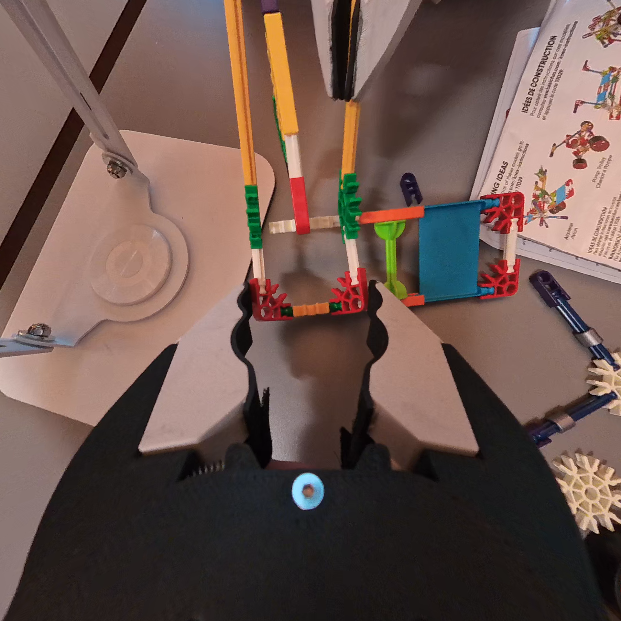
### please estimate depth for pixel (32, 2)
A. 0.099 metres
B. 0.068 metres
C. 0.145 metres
A.

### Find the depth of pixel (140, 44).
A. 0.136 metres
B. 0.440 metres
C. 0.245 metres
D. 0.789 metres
C.

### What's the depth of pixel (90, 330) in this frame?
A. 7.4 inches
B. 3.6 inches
A.

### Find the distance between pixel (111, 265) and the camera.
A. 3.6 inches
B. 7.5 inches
B.

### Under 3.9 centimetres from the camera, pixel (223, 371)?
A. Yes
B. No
B.

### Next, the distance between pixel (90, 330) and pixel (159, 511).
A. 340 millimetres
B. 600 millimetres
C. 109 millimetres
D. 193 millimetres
D.

